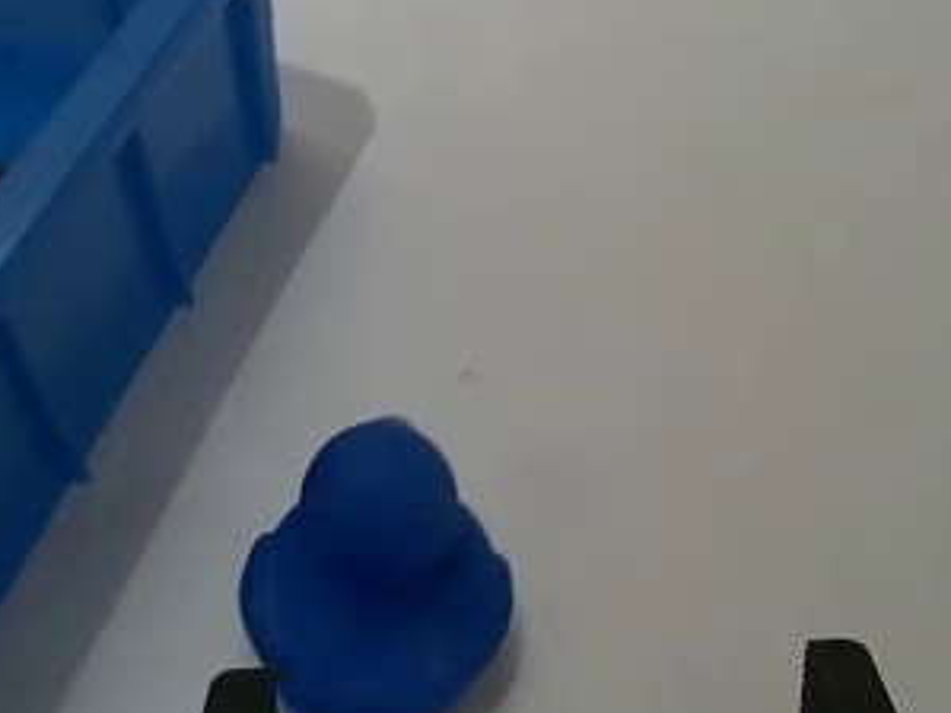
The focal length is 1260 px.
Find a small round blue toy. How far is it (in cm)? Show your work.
Location: (376, 596)
Endpoints: (259, 652), (479, 524)
Apparent span = √((479 - 259)² + (652 - 524)²) = 255 px
Real span ≈ 4.3 cm
Depth = focal length · real span / apparent span = 1260 · 4.3 / 255 = 21.2 cm
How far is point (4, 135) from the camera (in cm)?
30.0
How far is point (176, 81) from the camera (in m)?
0.242
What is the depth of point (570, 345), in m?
0.278
